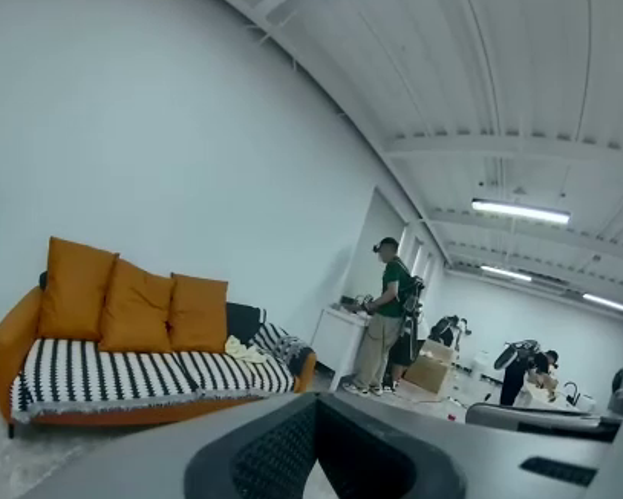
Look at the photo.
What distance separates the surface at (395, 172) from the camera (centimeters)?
Approximately 291.5 centimeters
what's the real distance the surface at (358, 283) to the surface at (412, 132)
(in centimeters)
Approximately 202.9 centimeters
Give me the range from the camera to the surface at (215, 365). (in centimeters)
Approximately 113.1 centimeters
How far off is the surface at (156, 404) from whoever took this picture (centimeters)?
Approximately 72.4 centimeters
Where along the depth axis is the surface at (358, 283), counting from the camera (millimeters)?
Approximately 3185 millimeters
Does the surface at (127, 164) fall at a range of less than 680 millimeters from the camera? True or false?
False
